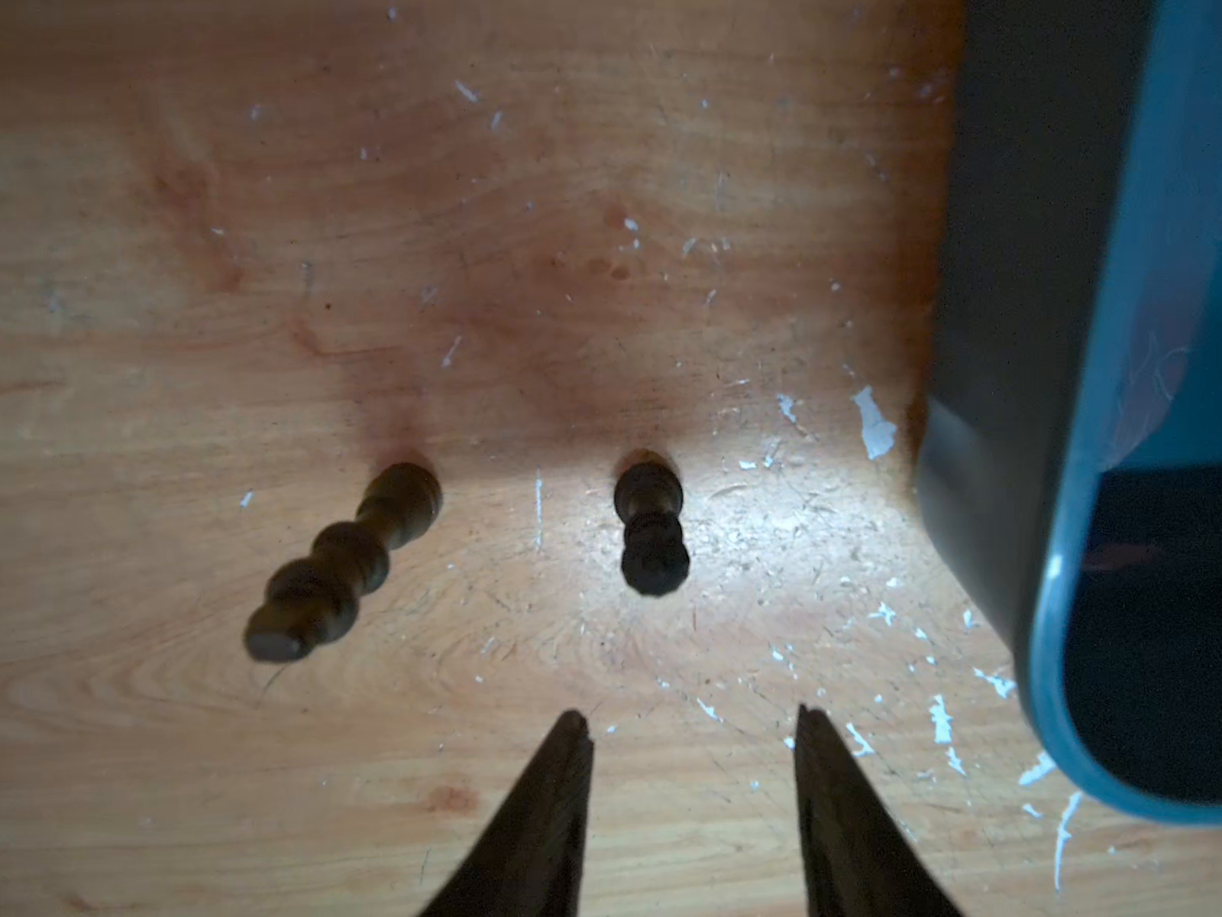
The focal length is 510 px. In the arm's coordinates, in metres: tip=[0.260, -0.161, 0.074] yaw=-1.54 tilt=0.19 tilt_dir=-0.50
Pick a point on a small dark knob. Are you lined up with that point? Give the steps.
Small dark knob: at (306, 613)
Where the gripper would land: (664, 571)
Offset right in the picture ≈ -0.064 m
Offset up in the picture ≈ 0.024 m, after correcting for the viewing angle (in raw pixels, the point is below the landing spot)
Picture right, in the arm's axes = (cos(yaw), sin(yaw)) = (cos(-1.54), sin(-1.54)) = (0.031, -1.000)
Picture up, in the arm's axes = (-sin(yaw), cos(yaw)) = (1.000, 0.031)
Move = offset right × picture right + offset up × picture up = -0.064 × (0.031, -1.000) + 0.024 × (1.000, 0.031) = (0.022, 0.065) m
Goal = tip + move = (0.260, -0.161) + (0.022, 0.065) = (0.282, -0.096) m
Length of the move = √(0.022² + 0.065²) = 0.069 m
Lined up (within 0.02 m)? 0.069 ≥ 0.02, so no
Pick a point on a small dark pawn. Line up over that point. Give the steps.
Small dark pawn: at (648, 488)
Where the gripper would land: (664, 571)
Offset right in the picture ≈ -0.004 m
Offset up in the picture ≈ 0.029 m
Picture right, in the arm's axes = (cos(yaw), sin(yaw)) = (cos(-1.54), sin(-1.54)) = (0.031, -1.000)
Picture up, in the arm's axes = (-sin(yaw), cos(yaw)) = (1.000, 0.031)
Move = offset right × picture right + offset up × picture up = -0.004 × (0.031, -1.000) + 0.029 × (1.000, 0.031) = (0.029, 0.005) m
Goal = tip + move = (0.260, -0.161) + (0.029, 0.005) = (0.289, -0.156) m
Length of the move = √(0.029² + 0.005²) = 0.029 m
Lined up already (within 0.02 m)? 0.029 ≥ 0.02, so no
